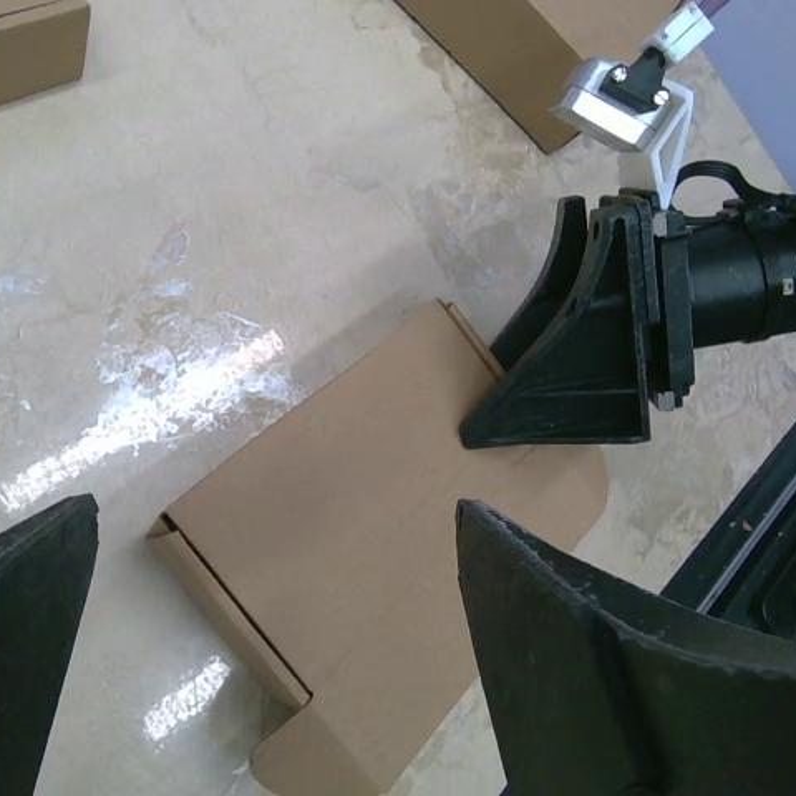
For alignment with the paper box at (521, 48), would you move the gripper left or right?
a. right
b. left
a. right
Going 0.2 m along the direction the fingers point: short of the paper box at (521, 48) still?
a. Yes
b. No
a. Yes
